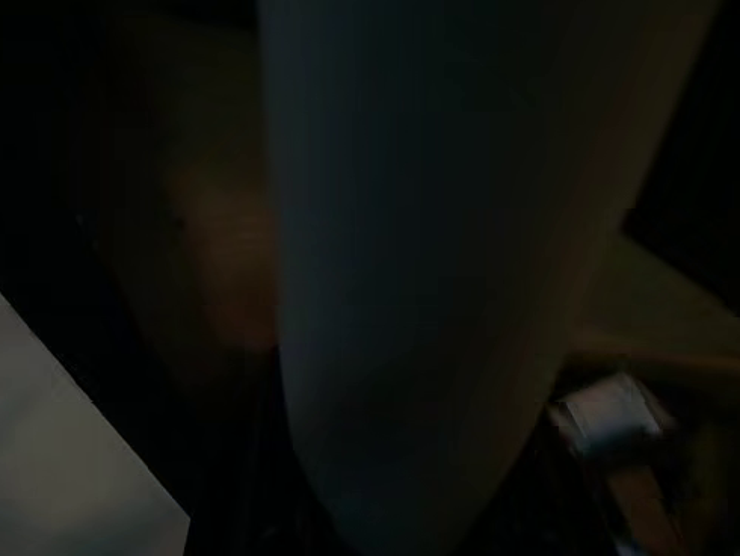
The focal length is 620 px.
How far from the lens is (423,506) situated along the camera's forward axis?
69mm

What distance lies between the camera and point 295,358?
0.060 metres

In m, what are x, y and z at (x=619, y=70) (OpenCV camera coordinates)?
(0.017, -0.014, 0.041)

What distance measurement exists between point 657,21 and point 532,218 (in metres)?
0.020

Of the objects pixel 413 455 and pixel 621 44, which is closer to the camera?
pixel 621 44

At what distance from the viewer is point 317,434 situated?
0.066 meters

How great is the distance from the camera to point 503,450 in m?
0.066

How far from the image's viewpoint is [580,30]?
0.133 feet

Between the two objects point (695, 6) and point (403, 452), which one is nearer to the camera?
point (695, 6)

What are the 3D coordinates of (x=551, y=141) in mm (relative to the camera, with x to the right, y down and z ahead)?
(14, -10, 47)

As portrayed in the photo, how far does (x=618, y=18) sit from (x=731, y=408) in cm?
99.2

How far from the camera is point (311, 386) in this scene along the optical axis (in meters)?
0.063

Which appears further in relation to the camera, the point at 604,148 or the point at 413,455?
the point at 413,455

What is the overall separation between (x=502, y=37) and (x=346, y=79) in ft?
0.043

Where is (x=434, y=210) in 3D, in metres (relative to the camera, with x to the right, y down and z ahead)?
(0.006, -0.006, 0.058)

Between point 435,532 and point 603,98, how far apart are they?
51 millimetres

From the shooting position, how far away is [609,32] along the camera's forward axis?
0.040 metres

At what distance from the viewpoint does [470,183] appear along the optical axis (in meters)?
0.058

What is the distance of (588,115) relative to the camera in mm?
43
